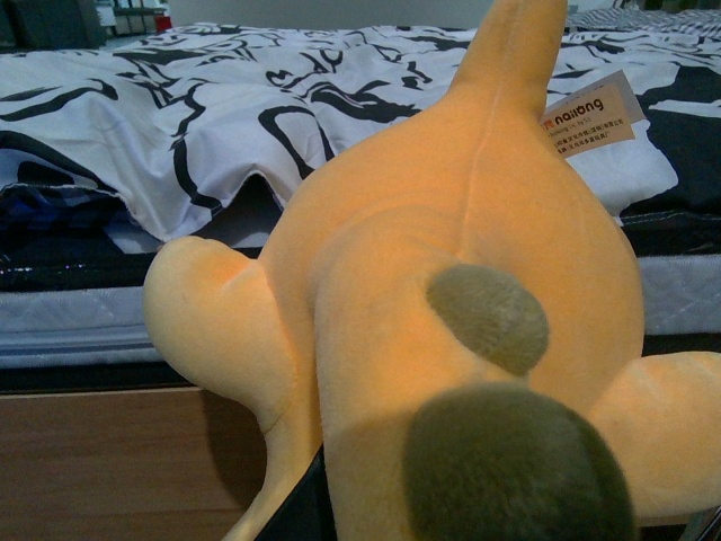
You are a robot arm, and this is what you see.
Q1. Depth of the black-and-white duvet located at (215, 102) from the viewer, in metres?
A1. about 0.296 m

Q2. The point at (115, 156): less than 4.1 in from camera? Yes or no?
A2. no

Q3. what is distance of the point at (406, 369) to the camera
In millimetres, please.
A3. about 63 mm

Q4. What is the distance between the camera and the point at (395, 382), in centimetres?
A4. about 6.3 cm

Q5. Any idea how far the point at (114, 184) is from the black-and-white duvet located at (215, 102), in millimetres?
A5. about 114 mm

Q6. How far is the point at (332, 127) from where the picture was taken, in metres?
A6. about 0.288 m

